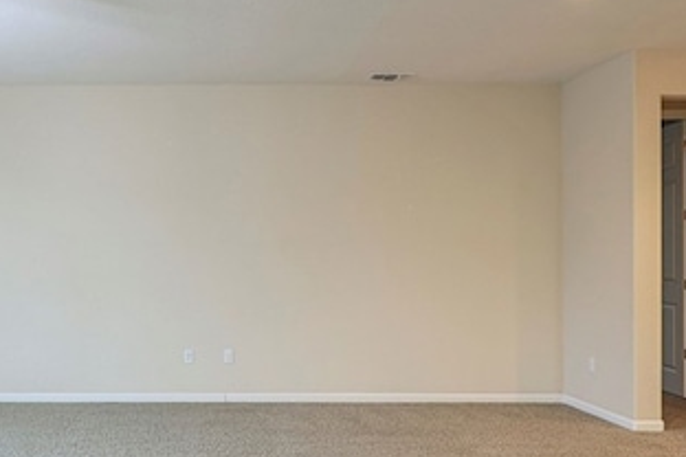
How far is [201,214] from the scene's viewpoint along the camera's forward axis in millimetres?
5025

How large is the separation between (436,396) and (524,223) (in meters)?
1.63

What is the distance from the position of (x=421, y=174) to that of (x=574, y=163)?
3.90 feet

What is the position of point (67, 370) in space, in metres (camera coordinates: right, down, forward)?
(-2.32, 1.19, 4.76)

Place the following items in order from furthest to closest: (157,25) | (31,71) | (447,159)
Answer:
(447,159), (31,71), (157,25)

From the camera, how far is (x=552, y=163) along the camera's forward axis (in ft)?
18.1

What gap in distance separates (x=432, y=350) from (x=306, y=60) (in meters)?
2.59

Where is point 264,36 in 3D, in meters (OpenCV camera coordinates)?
(-0.53, -1.24, 3.97)

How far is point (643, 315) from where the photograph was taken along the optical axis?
4.61 metres

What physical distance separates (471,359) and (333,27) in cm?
300

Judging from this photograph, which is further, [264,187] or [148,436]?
[264,187]

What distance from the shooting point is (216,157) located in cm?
507

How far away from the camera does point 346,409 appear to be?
4.92 metres

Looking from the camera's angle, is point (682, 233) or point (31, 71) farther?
point (682, 233)

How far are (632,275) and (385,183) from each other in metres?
1.90

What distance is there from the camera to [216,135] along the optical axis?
5072 mm

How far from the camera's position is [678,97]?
477 cm

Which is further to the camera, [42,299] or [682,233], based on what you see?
[682,233]

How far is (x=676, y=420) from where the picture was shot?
4945mm

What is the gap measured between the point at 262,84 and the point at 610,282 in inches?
121

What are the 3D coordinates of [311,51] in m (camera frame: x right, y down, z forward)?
(-0.26, -1.23, 4.33)

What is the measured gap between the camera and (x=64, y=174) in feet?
15.9

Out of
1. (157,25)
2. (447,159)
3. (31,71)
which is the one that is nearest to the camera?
(157,25)
